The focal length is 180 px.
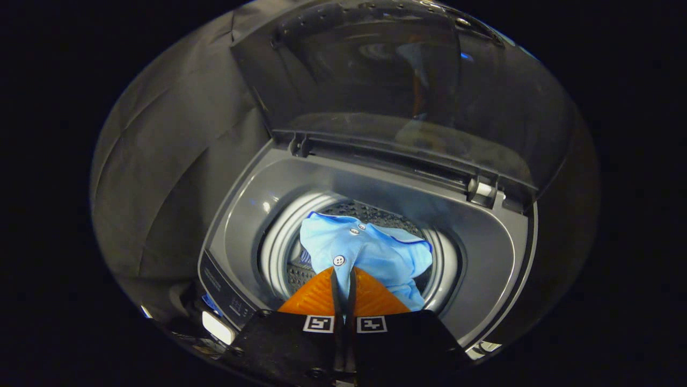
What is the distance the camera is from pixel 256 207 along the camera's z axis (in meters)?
0.242

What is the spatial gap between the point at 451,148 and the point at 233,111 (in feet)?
2.115

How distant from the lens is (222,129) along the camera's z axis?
17.48 inches

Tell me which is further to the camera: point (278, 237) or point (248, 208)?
point (278, 237)

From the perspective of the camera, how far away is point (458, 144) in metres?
0.130

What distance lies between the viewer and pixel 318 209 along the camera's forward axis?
0.292 meters

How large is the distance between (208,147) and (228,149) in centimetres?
8.3

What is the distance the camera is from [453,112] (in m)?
0.105

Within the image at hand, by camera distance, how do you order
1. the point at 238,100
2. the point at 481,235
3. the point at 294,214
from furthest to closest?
1. the point at 238,100
2. the point at 294,214
3. the point at 481,235

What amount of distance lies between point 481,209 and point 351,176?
0.158m

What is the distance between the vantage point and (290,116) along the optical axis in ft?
0.653

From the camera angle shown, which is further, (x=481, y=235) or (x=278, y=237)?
(x=278, y=237)

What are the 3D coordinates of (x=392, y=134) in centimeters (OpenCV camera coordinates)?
(4.4, -7.6, 16.2)

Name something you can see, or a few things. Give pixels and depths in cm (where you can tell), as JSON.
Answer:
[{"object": "grey top-loading washing machine", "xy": [483, 242], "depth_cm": 14.7}, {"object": "light blue shirt", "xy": [370, 250]}]

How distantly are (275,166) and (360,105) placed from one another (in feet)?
0.550

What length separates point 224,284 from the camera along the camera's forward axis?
0.507 feet

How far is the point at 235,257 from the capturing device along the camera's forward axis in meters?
0.195

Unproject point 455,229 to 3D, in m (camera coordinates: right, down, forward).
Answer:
(0.132, 0.040, 0.188)
